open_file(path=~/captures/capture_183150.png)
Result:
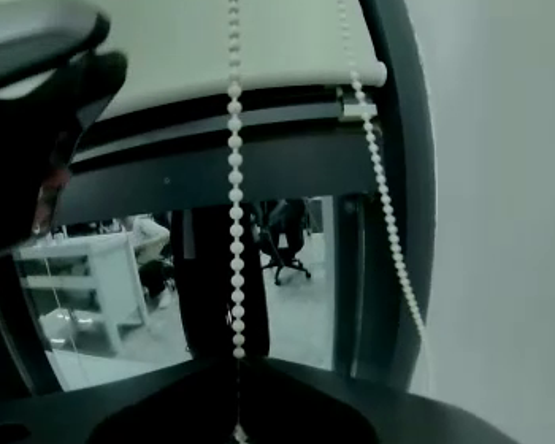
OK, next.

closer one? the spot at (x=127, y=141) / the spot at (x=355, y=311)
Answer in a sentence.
In the depth comparison of the spot at (x=127, y=141) and the spot at (x=355, y=311), the closer one is the spot at (x=127, y=141).

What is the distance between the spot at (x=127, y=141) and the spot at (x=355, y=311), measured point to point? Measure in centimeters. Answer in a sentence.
The spot at (x=127, y=141) and the spot at (x=355, y=311) are 41.2 centimeters apart.

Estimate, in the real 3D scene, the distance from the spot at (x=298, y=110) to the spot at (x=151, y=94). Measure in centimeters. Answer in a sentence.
Taking depth into account, the spot at (x=298, y=110) and the spot at (x=151, y=94) are 14.8 centimeters apart.

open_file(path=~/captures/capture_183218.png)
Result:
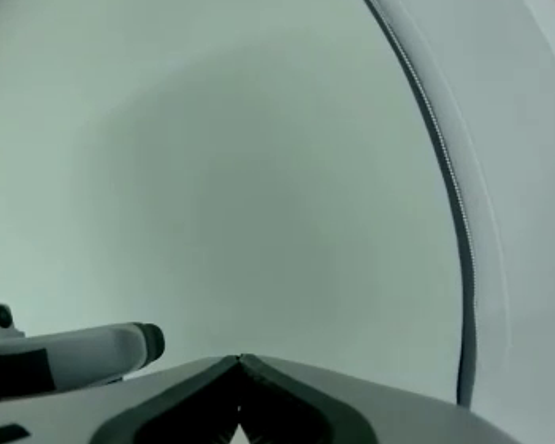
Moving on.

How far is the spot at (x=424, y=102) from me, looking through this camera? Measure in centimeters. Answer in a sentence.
From the lens, the spot at (x=424, y=102) is about 38.6 centimeters away.

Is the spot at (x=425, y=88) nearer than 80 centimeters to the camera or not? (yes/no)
Yes.

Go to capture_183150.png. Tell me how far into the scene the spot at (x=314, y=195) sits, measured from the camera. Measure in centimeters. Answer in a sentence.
The spot at (x=314, y=195) appears at a camera distance of 24.7 centimeters.

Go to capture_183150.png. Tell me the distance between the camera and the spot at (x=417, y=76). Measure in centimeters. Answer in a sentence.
Measured from the camera, the spot at (x=417, y=76) is 18.2 centimeters away.

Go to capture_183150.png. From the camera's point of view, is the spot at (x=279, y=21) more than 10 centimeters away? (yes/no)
Yes.

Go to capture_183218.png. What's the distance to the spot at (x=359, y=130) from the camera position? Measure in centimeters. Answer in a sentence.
The picture puts the spot at (x=359, y=130) at a depth of 41.8 centimeters.

